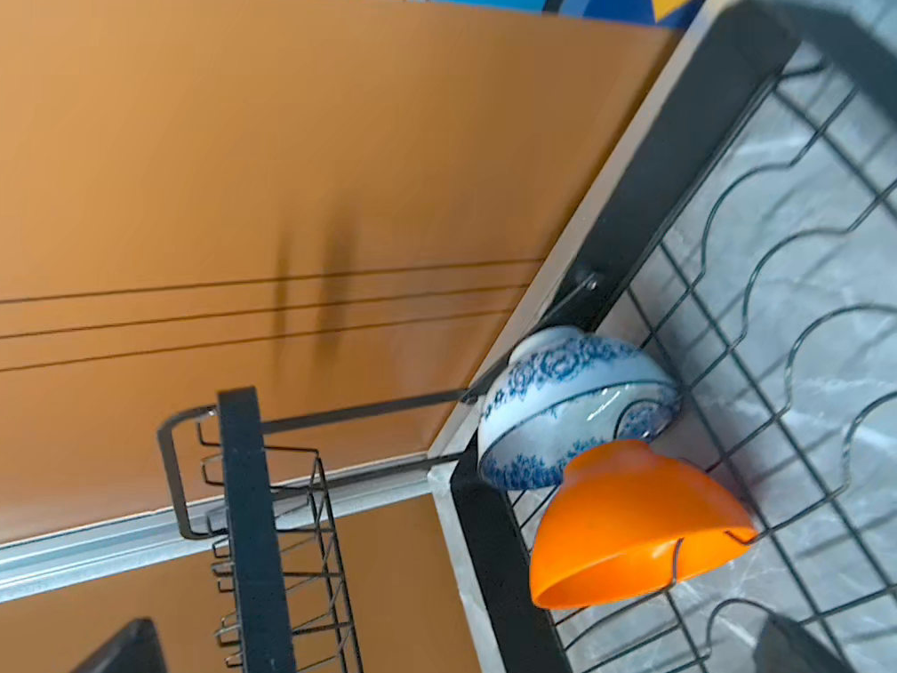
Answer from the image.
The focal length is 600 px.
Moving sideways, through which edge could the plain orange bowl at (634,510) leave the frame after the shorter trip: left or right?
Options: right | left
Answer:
right
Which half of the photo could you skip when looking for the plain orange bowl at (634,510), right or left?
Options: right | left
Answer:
left
